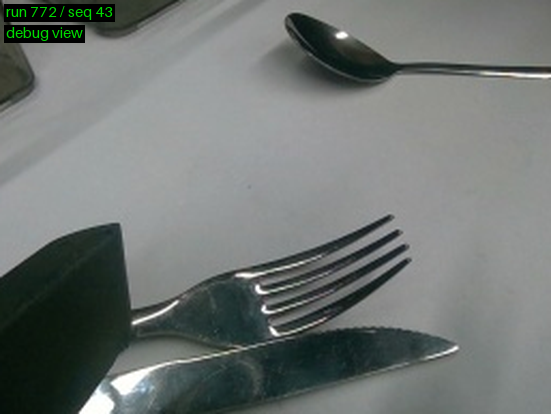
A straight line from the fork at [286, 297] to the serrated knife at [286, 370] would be 2 cm long.
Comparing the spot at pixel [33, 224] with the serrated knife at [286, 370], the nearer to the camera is the serrated knife at [286, 370].
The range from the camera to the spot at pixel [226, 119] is 18 cm.
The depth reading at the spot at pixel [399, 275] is 14 cm.
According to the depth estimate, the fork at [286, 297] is 14 cm from the camera.
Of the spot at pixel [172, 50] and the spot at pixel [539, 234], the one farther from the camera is the spot at pixel [172, 50].
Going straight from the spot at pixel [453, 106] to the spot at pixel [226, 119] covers 10 cm.
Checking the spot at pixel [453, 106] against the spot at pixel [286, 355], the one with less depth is the spot at pixel [286, 355].
